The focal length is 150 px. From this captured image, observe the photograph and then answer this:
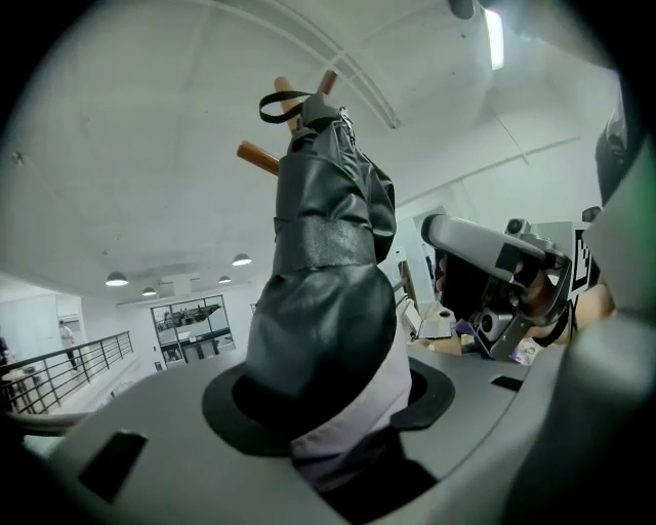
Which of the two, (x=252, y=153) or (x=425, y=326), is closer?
(x=252, y=153)

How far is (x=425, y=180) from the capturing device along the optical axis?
1.932m

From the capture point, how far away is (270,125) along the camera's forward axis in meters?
1.709

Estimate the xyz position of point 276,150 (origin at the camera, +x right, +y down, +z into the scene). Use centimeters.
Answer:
(-87.1, -188.9, 218.4)

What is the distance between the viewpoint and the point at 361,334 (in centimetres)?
8.1

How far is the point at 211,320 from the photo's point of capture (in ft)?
16.561

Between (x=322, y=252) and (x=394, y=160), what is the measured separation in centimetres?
288.3

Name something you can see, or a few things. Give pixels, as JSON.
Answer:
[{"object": "umbrella", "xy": [326, 268]}]

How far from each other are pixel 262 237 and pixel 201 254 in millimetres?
2437

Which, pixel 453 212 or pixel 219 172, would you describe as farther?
pixel 453 212

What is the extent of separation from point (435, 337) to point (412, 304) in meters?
0.442

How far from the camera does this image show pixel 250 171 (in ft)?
8.033

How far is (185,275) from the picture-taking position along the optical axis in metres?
4.537

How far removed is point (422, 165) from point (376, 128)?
3.505 ft

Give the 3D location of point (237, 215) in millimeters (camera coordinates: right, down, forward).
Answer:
(-2319, -1197, 3525)

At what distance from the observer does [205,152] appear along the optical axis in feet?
5.542

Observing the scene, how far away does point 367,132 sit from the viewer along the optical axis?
2204 millimetres

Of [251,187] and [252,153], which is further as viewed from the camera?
[251,187]
